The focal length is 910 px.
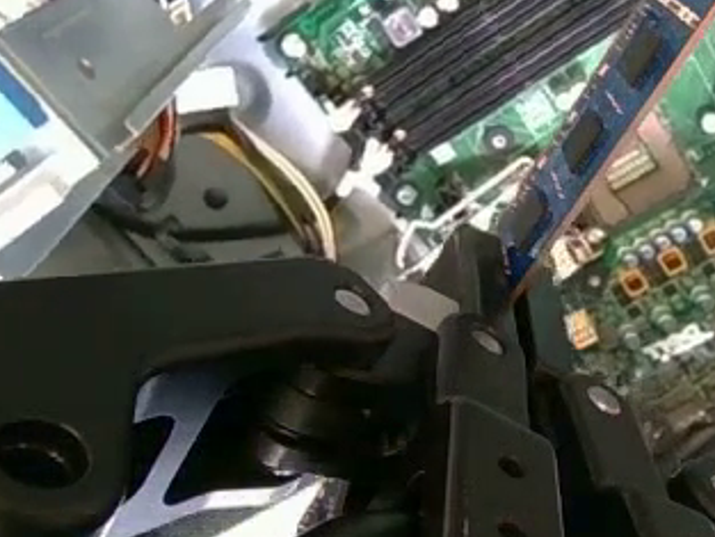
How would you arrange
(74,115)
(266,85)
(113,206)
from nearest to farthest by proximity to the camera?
(74,115)
(266,85)
(113,206)

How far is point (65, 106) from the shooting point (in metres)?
0.213

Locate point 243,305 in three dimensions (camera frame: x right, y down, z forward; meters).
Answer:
(-0.012, 0.004, 0.099)

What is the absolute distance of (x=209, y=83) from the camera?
32.8 centimetres

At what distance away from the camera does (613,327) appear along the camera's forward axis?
0.384m

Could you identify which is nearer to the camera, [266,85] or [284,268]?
[284,268]

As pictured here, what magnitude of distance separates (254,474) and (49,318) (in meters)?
0.033

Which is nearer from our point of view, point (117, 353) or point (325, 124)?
point (117, 353)

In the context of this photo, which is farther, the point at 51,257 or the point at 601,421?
the point at 51,257

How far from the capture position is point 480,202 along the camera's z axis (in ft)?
1.165

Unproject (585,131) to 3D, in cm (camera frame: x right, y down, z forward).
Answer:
(3.7, -2.2, 14.4)

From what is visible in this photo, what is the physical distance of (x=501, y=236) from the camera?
155 mm

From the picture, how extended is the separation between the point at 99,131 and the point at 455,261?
112 millimetres

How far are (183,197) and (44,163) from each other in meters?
0.172

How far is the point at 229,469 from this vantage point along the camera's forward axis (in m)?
0.107

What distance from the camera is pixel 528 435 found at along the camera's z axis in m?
0.096

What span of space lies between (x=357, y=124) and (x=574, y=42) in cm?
8.4

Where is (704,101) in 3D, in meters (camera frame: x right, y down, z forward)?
(0.132, -0.064, 0.334)

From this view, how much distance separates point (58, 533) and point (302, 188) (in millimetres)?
306

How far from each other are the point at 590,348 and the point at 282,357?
1.024 feet

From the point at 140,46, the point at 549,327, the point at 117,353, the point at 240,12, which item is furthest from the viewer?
the point at 240,12

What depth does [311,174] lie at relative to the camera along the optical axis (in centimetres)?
37.5

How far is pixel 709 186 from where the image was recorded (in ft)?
1.146
